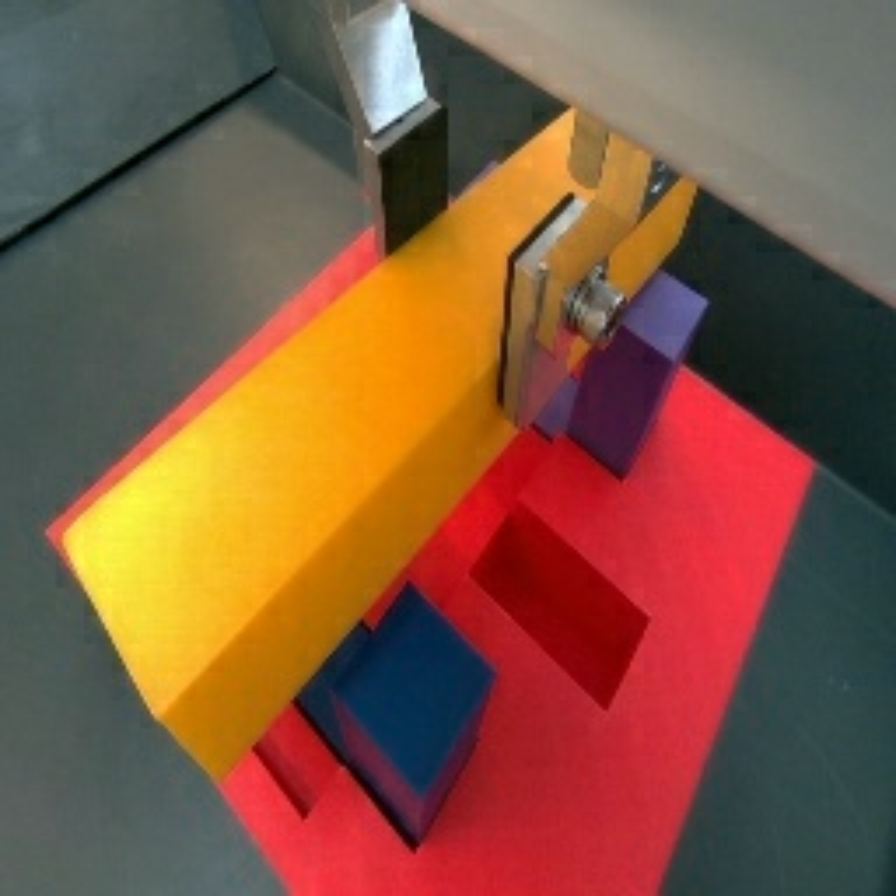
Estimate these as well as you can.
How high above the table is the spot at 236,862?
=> 0 millimetres.
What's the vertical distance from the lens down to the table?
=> 247 millimetres.
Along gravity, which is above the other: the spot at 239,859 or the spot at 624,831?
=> The spot at 624,831.
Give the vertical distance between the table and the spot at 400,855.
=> 55 millimetres.
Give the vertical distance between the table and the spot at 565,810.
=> 55 millimetres.
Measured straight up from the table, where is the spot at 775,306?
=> 55 millimetres.
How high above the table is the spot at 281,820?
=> 55 millimetres.
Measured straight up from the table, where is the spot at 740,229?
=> 76 millimetres.
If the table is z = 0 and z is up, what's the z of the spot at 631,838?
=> 55 millimetres.
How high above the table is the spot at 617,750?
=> 55 millimetres.
